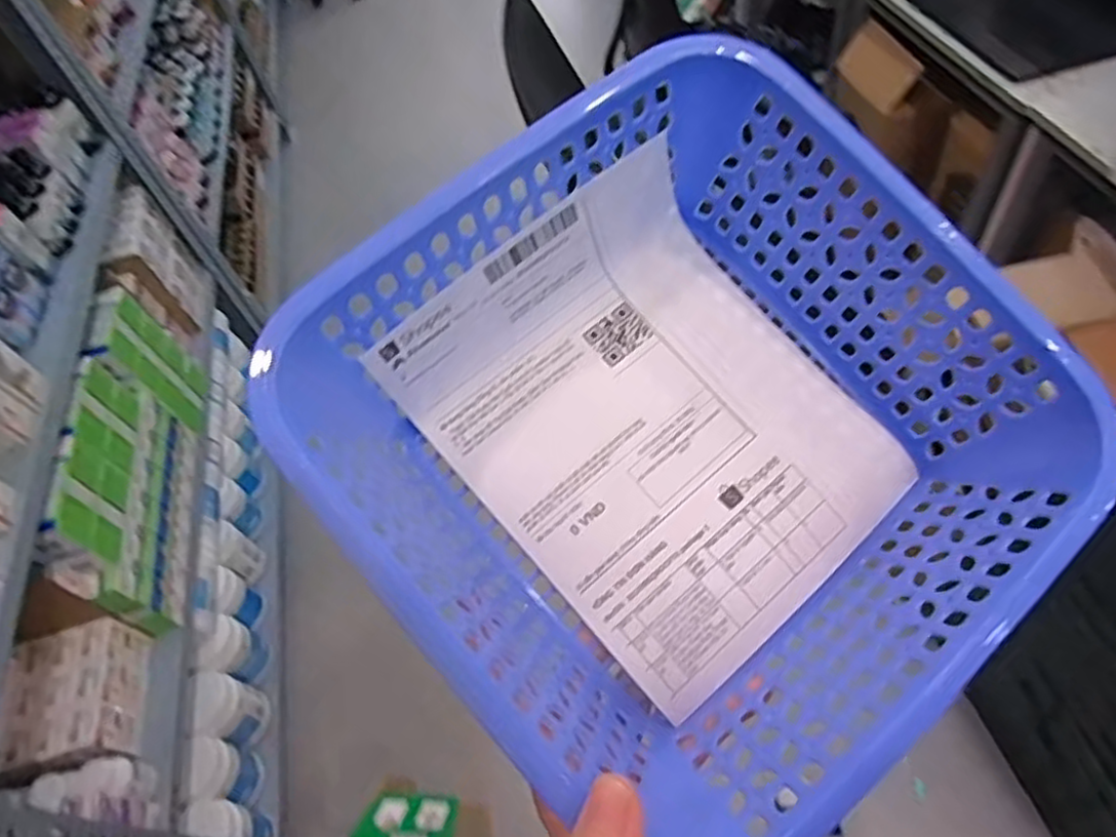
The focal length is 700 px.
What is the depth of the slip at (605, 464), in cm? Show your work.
Edges: (503, 241), (809, 597)
True span: about 18.6 cm
Span in the image = sqrt((809 - 503)^2 + (597 - 241)^2) = 469 px
Distance = focal length * true span / span in the image = 700 * 18.6 / 469 = 27.8 cm
